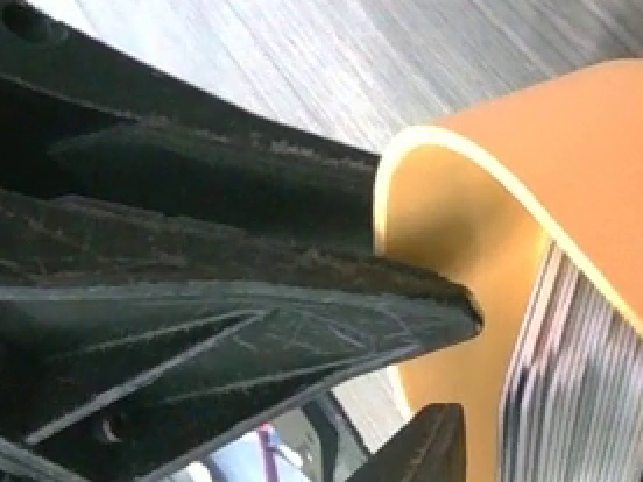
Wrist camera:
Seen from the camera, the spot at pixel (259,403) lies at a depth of 192 millimeters.
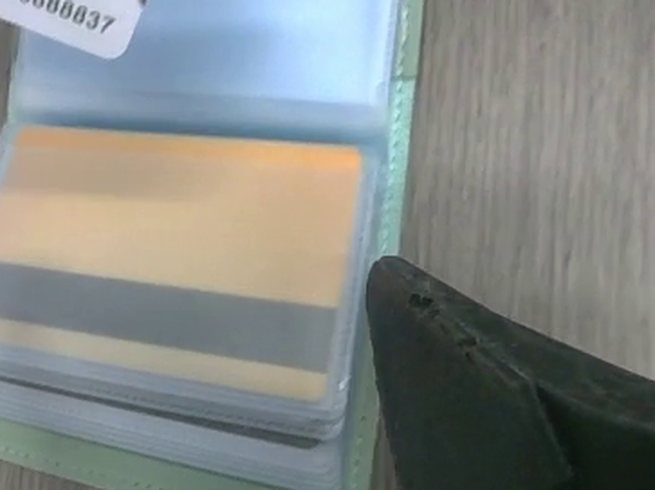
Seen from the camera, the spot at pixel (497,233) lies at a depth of 174 millimeters.
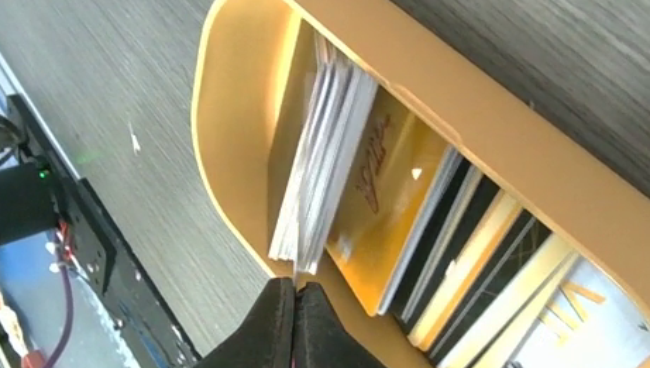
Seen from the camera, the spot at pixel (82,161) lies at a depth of 482 millimeters.
